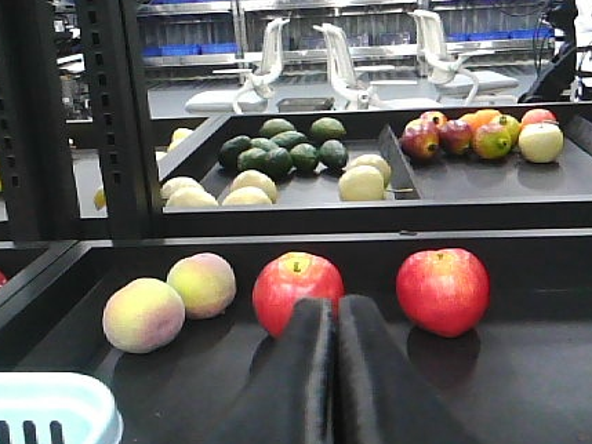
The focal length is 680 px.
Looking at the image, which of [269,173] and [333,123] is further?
[333,123]

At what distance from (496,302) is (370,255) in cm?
15.7

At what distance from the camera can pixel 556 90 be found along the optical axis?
2.336 m

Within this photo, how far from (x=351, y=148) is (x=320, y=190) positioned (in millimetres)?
345

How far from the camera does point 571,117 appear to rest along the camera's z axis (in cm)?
151.6

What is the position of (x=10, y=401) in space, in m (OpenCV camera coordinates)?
(-0.167, 0.105, 0.422)

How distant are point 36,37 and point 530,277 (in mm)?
680

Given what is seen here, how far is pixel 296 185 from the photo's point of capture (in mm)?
1288

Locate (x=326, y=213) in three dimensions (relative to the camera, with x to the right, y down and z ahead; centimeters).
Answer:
(4.1, -1.2, 92.9)

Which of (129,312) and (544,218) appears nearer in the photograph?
(129,312)

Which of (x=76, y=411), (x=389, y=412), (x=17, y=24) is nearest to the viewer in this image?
(x=389, y=412)

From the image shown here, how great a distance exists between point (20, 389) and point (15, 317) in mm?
308

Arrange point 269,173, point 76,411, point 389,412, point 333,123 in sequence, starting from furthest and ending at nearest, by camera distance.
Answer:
point 333,123
point 269,173
point 76,411
point 389,412

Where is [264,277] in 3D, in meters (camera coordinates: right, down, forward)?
(-0.034, 0.059, 0.734)

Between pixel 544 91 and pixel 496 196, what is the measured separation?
1.372 meters

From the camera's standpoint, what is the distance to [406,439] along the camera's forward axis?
76 millimetres

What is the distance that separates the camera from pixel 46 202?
92.4cm

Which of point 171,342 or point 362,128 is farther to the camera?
point 362,128

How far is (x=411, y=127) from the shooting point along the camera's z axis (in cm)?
140.6

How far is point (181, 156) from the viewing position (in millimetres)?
1293

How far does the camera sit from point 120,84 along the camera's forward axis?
2.753 feet

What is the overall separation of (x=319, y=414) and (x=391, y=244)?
0.746 meters

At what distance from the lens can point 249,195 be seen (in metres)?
1.022
